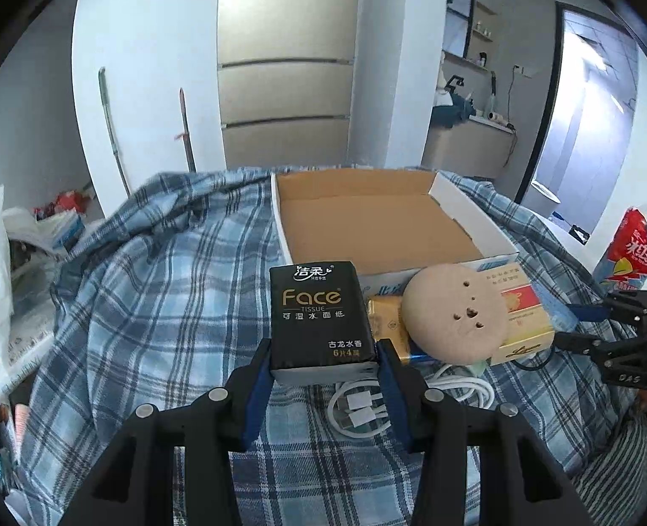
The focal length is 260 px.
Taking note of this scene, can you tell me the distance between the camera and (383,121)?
1.189 metres

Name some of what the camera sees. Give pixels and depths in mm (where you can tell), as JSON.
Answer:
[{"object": "open cardboard box", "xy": [381, 230], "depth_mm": 298}, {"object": "white cable", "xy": [363, 415]}, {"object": "tan round plush bun", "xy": [454, 315], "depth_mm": 159}, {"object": "blue plaid cloth", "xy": [157, 296], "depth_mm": 212}, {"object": "black Face tissue pack", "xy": [317, 315], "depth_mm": 122}, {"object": "red snack bag", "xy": [630, 254]}]

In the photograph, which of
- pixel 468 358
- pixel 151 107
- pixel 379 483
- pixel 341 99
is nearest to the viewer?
pixel 379 483

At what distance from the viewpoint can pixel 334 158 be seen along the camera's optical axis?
43.36 inches

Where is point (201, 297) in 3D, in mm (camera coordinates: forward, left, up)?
(214, 110, -30)

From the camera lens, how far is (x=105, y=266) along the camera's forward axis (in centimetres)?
19.6

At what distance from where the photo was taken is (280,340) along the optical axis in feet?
0.367

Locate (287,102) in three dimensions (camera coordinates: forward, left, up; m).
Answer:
(0.872, 0.141, 0.629)

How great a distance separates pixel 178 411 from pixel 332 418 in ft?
0.336

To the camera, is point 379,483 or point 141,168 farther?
point 141,168

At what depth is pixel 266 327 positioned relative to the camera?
0.645 ft

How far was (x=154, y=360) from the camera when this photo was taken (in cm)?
16.0

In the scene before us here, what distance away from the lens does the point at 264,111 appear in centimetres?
87.0

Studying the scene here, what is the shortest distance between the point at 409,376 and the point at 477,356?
8.7cm

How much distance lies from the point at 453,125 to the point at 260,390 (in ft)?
5.072

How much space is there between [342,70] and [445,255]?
0.949m

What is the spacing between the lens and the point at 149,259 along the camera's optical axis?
237 millimetres

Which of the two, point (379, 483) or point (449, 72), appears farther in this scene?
point (449, 72)
